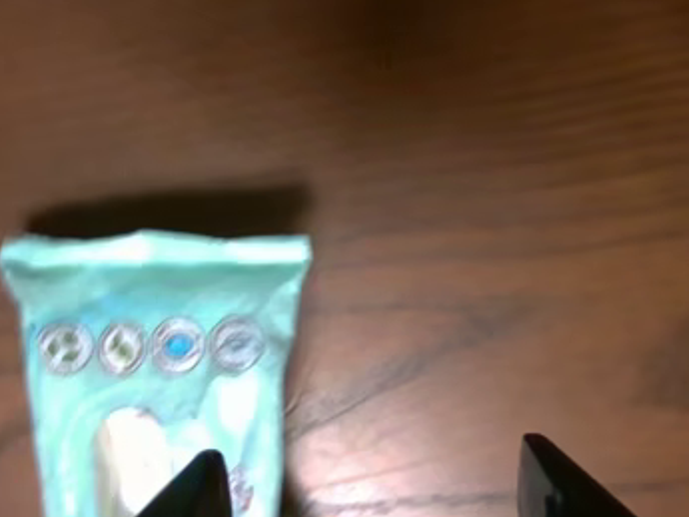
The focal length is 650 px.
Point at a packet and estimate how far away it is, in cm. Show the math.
Pixel: (158, 310)
Edge pixels: (32, 429), (282, 429)
Span in pixels = 282 − 32 = 250 px
Physical span ≈ 7.1 cm
Depth = focal length × physical span / span in pixels = 650 × 7.1 / 250 = 18.5 cm
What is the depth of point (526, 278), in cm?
20.0
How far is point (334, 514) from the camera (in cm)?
21.0
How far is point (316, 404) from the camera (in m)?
0.20
